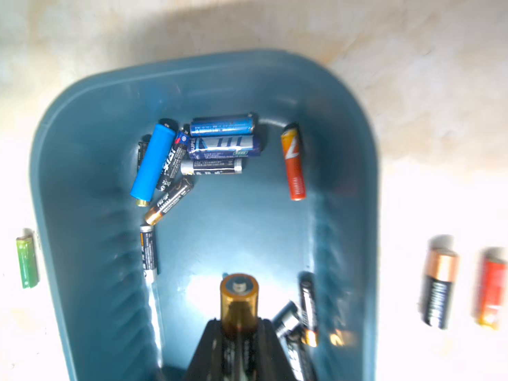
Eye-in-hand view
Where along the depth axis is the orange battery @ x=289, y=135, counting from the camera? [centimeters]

14.3

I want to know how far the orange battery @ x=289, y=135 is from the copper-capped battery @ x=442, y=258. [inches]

4.7

